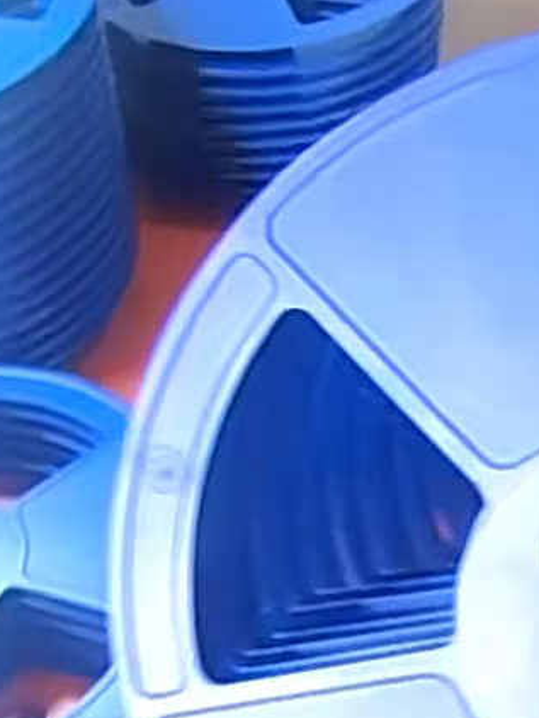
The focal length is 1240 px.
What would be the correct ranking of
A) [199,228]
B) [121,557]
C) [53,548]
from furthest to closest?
[199,228] → [53,548] → [121,557]

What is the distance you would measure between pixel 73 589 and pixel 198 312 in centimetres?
37.7

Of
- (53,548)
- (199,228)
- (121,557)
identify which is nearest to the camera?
(121,557)

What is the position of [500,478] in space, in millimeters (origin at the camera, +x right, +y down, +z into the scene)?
(65, 34, 357)

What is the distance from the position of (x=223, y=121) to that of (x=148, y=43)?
3.73 inches

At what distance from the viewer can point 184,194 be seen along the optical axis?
43.69 inches

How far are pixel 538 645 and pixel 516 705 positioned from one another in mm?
19

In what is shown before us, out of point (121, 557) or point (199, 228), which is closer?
point (121, 557)

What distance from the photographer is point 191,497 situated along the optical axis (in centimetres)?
39.4

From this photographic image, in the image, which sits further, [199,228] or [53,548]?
[199,228]

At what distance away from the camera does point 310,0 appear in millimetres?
1090

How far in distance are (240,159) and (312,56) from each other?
0.365 ft

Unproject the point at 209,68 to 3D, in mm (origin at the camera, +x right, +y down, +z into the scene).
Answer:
(-49, -236, 1009)

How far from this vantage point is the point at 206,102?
1.035m

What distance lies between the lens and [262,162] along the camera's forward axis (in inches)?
42.61

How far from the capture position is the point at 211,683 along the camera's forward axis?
15.48 inches

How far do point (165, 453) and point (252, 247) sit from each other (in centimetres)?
7.2

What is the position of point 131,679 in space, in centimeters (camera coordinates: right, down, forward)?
(-4.6, 10.6, 40.5)

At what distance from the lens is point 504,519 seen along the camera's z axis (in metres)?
0.356

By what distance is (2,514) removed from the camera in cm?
76.7

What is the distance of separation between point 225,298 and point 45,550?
40.1cm

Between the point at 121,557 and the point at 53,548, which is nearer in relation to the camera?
the point at 121,557

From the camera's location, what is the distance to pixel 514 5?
1560 millimetres
